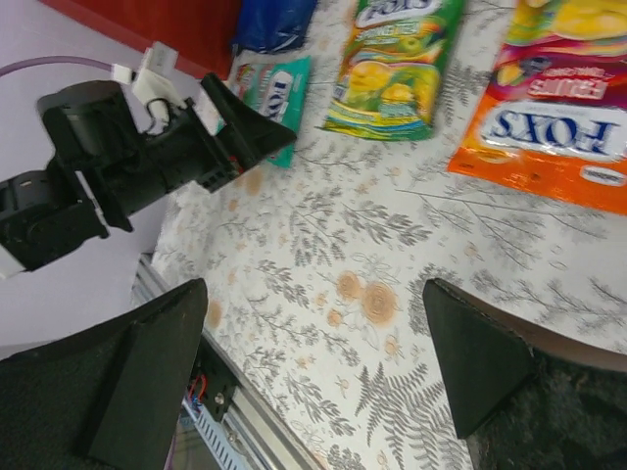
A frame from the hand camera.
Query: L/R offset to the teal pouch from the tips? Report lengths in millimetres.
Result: left: 57 mm
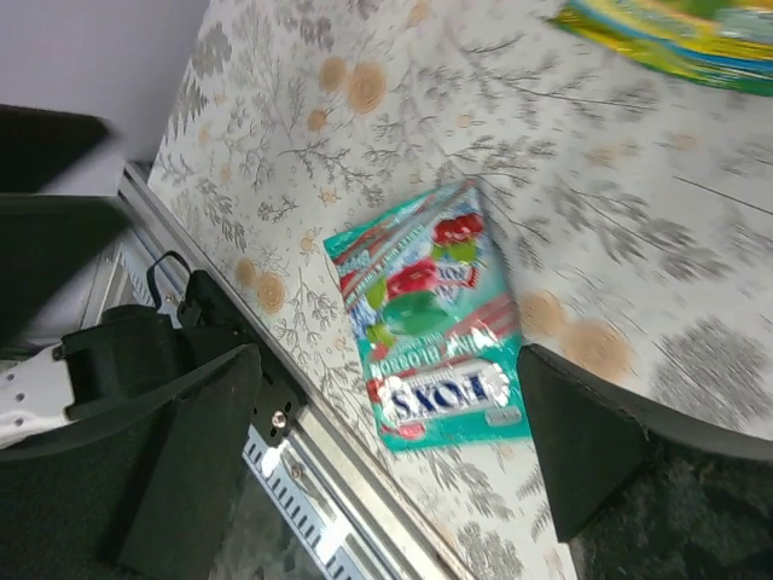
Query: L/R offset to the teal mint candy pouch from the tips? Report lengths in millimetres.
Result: right: 25 mm
